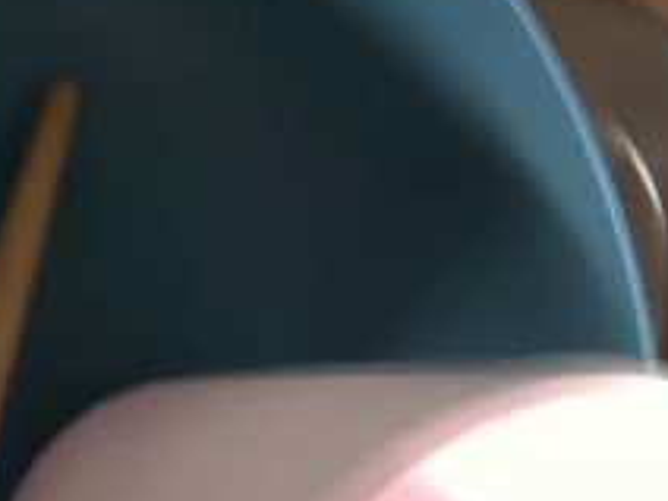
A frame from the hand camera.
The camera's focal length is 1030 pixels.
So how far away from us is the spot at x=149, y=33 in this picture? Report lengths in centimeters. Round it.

About 14cm

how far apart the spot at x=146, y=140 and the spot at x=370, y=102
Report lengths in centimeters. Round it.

About 3cm

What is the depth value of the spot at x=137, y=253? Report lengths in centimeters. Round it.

About 15cm

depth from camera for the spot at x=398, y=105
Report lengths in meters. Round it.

About 0.14m

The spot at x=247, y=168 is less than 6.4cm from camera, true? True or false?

False

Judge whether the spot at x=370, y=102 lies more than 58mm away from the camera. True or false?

True

